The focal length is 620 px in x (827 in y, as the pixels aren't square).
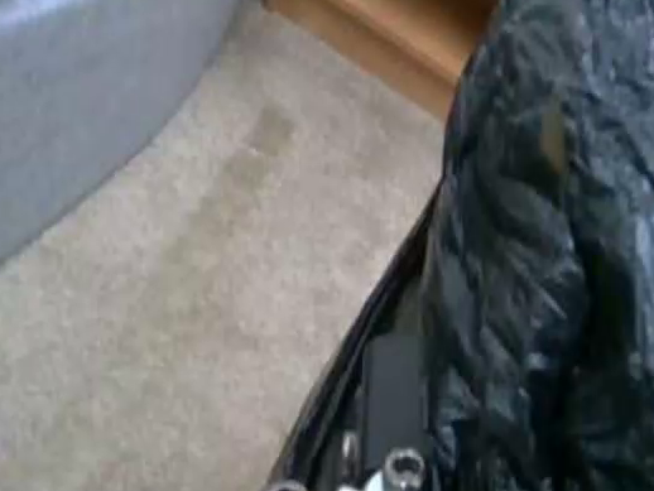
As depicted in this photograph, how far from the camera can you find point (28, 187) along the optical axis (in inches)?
21.33

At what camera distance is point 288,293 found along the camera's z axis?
65.4 cm

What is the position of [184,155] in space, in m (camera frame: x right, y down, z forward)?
(-0.155, -0.073, 0.724)

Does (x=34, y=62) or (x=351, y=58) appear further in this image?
(x=351, y=58)

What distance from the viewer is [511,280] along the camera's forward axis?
8.0cm

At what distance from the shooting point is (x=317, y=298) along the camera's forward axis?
0.664 meters

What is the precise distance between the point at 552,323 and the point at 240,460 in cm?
47.1

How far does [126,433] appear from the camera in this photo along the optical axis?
19.61 inches

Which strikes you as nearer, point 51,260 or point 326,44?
point 51,260

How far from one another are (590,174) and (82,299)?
543 mm

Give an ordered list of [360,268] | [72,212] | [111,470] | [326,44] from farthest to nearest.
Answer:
1. [326,44]
2. [360,268]
3. [72,212]
4. [111,470]

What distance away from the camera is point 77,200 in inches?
24.31

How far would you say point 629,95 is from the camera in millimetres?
84

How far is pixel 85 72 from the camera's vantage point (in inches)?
21.63

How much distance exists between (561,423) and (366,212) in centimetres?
71.1

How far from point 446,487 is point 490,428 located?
10 mm

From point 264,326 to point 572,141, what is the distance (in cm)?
54.6

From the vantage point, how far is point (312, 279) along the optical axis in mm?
678

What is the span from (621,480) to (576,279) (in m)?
0.019

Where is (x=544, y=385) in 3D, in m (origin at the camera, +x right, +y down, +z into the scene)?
(0.028, 0.013, 0.075)

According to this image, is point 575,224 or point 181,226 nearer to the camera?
point 575,224

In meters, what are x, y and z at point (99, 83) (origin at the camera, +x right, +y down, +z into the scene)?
(-0.194, -0.103, 0.573)

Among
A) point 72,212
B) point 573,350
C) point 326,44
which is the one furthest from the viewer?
point 326,44
